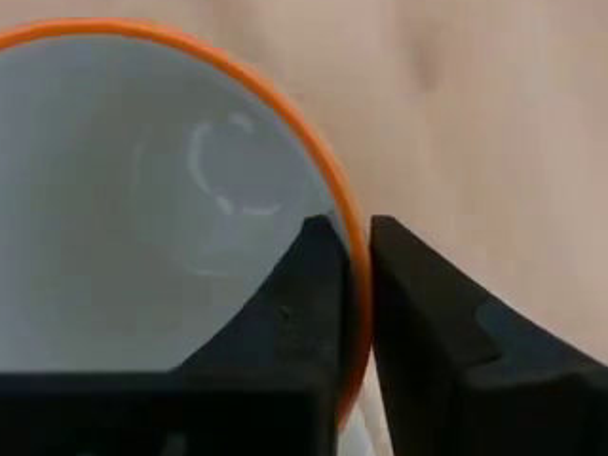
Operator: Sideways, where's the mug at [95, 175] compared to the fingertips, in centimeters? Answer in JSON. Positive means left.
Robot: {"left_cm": 5.2}
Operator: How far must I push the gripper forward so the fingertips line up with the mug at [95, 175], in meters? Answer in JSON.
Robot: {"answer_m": 0.022}
